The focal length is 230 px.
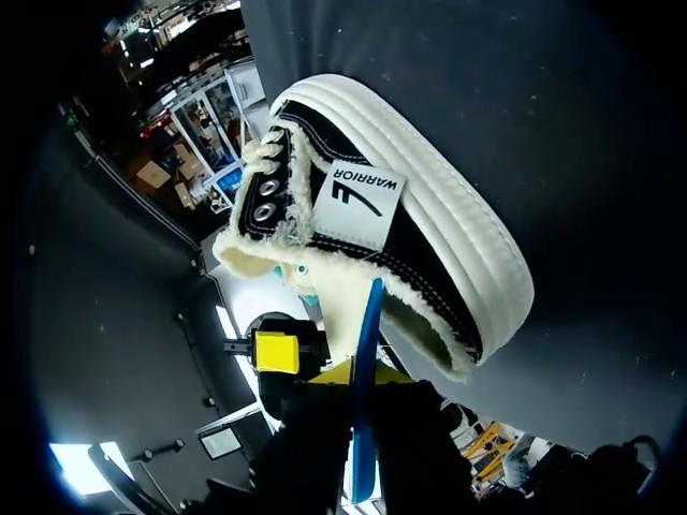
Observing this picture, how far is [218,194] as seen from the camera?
233.0cm

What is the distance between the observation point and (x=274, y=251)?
0.08m

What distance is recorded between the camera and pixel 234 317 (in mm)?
3295

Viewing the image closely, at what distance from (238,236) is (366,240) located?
0.179 feet

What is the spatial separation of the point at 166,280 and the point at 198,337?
1033 millimetres

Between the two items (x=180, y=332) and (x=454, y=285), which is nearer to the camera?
(x=454, y=285)

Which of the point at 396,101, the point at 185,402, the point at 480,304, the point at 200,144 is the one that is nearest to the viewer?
the point at 480,304

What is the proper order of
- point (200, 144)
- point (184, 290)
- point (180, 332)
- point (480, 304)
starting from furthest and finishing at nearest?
point (184, 290) > point (180, 332) > point (200, 144) > point (480, 304)

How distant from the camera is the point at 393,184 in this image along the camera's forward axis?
0.08 m

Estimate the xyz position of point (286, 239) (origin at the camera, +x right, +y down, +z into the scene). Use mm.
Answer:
(-28, -13, 83)

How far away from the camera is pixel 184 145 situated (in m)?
1.45

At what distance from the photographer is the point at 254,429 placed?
239.7 centimetres

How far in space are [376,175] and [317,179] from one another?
0.097ft

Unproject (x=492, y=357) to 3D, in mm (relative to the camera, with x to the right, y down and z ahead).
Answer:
(102, 65, 142)

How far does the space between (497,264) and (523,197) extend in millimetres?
28

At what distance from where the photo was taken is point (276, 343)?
0.15 metres

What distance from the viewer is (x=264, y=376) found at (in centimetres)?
18.5

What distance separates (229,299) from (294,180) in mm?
3905

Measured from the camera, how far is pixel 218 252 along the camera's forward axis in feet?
0.34

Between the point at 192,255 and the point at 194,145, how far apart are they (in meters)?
2.32

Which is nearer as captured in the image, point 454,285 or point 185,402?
point 454,285

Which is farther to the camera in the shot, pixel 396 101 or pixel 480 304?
pixel 396 101

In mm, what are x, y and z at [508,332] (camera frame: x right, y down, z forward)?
(59, 23, 73)
